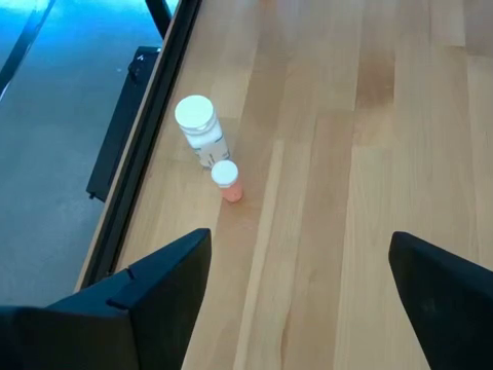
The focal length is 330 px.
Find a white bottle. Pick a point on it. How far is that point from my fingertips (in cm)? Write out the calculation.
Where the fingertips would meet: pixel (302, 246), depth ≈ 11.0 cm
White bottle: pixel (197, 118), depth ≈ 32.8 cm
Forward = object depth - fingertip depth = 32.8 - 11.0 = 21.8 cm
Right of the fingertips ≈ -8.3 cm
Down from the fingertips ≈ -8.8 cm
Distance = √(forward² + right² + down²) = √(21.8² + (-8.3)² + (-8.8)²) = 24.9 cm
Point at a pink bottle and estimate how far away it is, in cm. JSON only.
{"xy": [224, 170], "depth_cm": 32.9}
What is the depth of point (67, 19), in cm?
166.4
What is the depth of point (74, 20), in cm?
165.8
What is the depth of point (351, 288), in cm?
34.1
